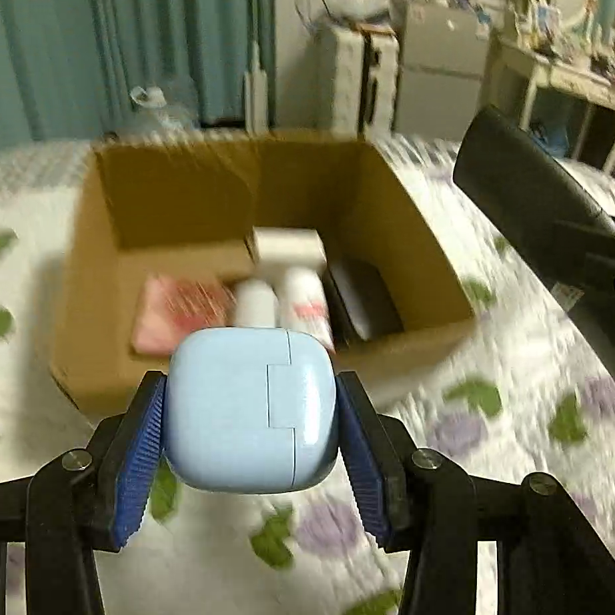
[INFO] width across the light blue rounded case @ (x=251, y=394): 4cm
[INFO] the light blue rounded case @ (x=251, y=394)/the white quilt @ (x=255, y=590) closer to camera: The light blue rounded case
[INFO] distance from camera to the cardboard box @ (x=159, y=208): 32cm
